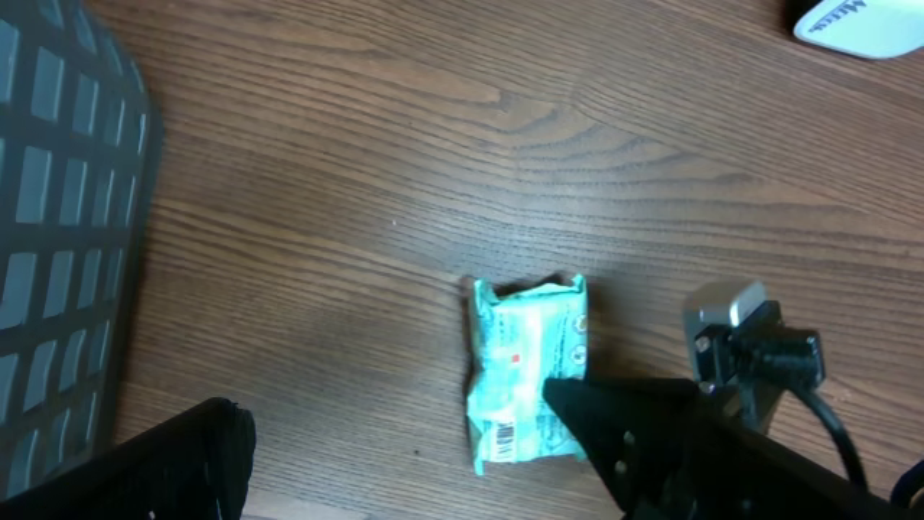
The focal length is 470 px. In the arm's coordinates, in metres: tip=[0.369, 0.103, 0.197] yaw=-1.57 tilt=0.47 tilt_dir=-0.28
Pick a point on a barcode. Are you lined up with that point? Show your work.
Barcode: pixel (506, 428)
Where the gripper would land: (417, 313)
Offset right in the picture ~ 0.053 m
Offset up in the picture ~ -0.069 m
Picture right, in the arm's axes = (cos(yaw), sin(yaw)) = (cos(-1.57), sin(-1.57)) = (0.001, -1.000)
Picture up, in the arm's axes = (-sin(yaw), cos(yaw)) = (1.000, 0.001)
Move = offset right * picture right + offset up * picture up = 0.053 * (0.001, -1.000) + (-0.069) * (1.000, 0.001) = (-0.069, -0.053) m
New position = tip + move = (0.369, 0.103) + (-0.069, -0.053) = (0.300, 0.050) m
Length of the move = sqrt((-0.069)**2 + (-0.053)**2) = 0.087 m
Lined up (within 0.02 m)? 0.087 >= 0.02, so no
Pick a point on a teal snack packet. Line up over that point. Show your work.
Teal snack packet: pixel (527, 324)
Where the gripper would land: (417, 313)
Offset right in the picture ~ 0.063 m
Offset up in the picture ~ -0.003 m
Picture right, in the arm's axes = (cos(yaw), sin(yaw)) = (cos(-1.57), sin(-1.57)) = (0.001, -1.000)
Picture up, in the arm's axes = (-sin(yaw), cos(yaw)) = (1.000, 0.001)
Move = offset right * picture right + offset up * picture up = 0.063 * (0.001, -1.000) + (-0.003) * (1.000, 0.001) = (-0.003, -0.063) m
New position = tip + move = (0.369, 0.103) + (-0.003, -0.063) = (0.366, 0.040) m
Length of the move = sqrt((-0.003)**2 + (-0.063)**2) = 0.063 m
Lined up before moving (within 0.02 m)? 0.063 >= 0.02, so no
